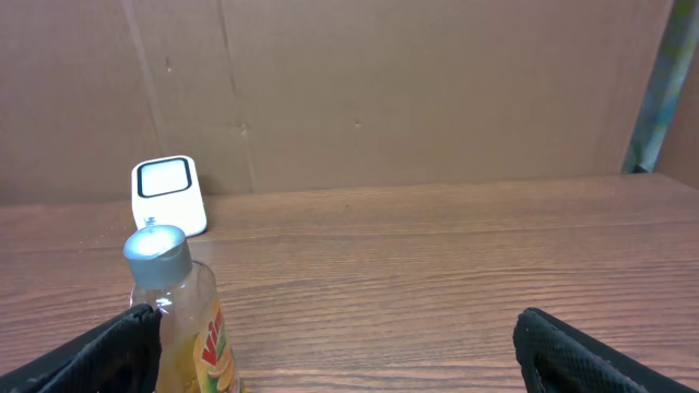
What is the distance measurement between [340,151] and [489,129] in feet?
0.844

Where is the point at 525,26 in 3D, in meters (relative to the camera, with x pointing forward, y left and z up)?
(0.531, -0.271, 0.255)

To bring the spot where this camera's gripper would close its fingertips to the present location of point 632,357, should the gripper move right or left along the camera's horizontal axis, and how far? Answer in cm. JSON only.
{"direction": "right", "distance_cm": 23.9}

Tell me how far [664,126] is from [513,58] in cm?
29.9

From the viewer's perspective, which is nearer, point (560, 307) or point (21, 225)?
point (560, 307)

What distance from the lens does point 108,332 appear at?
76mm

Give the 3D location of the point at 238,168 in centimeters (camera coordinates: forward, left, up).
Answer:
(63.3, 19.2, 4.7)

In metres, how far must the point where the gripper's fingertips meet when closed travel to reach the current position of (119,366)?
0.053

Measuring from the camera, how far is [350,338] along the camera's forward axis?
32.8 cm

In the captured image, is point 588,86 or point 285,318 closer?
point 285,318

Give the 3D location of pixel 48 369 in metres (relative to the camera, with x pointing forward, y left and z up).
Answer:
(0.062, 0.052, -0.031)

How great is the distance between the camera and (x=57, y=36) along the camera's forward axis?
53.8 cm

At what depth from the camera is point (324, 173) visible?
2.085 feet

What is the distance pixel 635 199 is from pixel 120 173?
864 millimetres

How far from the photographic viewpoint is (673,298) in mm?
350

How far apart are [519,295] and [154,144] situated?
1.972ft

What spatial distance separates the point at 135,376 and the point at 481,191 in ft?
1.925

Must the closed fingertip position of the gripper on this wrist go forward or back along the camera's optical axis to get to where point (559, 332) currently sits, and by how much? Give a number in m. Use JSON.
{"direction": "back", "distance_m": 0.019}

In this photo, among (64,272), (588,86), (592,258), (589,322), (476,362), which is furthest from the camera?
(588,86)

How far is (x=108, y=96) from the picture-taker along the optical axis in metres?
0.578

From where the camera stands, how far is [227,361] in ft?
0.733

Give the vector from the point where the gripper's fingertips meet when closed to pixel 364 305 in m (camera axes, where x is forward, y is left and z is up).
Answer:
(0.272, -0.019, -0.079)

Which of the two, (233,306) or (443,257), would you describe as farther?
(443,257)

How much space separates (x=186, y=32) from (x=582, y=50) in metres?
0.612

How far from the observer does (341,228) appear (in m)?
0.511

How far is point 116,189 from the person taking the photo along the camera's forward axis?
65.2cm

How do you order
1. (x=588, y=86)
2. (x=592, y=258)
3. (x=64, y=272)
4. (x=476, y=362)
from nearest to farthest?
(x=476, y=362)
(x=592, y=258)
(x=64, y=272)
(x=588, y=86)
